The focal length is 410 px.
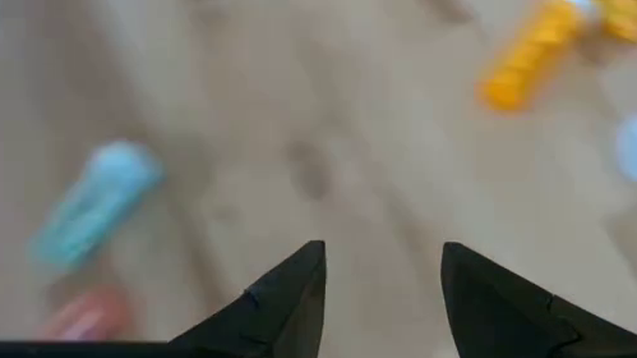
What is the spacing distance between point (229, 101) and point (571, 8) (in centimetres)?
17.9

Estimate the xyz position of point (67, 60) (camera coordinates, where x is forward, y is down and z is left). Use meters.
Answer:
(0.242, -0.065, 0.139)

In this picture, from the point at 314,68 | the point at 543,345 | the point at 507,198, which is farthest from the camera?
the point at 314,68

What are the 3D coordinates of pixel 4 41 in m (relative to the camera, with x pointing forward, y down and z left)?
(0.249, -0.077, 0.176)

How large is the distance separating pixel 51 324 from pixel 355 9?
227mm

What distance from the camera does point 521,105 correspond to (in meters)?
0.207

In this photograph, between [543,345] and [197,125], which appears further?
[197,125]

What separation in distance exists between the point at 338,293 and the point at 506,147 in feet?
0.369

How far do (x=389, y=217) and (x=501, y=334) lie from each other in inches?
5.31

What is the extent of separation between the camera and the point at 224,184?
0.219 meters

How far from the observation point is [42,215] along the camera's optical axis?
0.745 feet

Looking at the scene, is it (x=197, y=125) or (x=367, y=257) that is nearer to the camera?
(x=367, y=257)

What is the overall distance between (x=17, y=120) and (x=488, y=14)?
263 millimetres

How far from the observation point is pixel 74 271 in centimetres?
21.9

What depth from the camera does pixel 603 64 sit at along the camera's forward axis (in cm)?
20.6

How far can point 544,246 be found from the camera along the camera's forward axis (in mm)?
194

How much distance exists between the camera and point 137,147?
0.228 meters

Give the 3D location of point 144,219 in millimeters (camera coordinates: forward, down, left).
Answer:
(220, 21, 89)

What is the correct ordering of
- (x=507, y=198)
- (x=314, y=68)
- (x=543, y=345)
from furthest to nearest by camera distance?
(x=314, y=68), (x=507, y=198), (x=543, y=345)

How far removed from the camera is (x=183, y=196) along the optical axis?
220 millimetres

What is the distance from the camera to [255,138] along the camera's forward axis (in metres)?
0.221

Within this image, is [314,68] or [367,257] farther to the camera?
[314,68]

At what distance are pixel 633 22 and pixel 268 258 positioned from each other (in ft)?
0.720
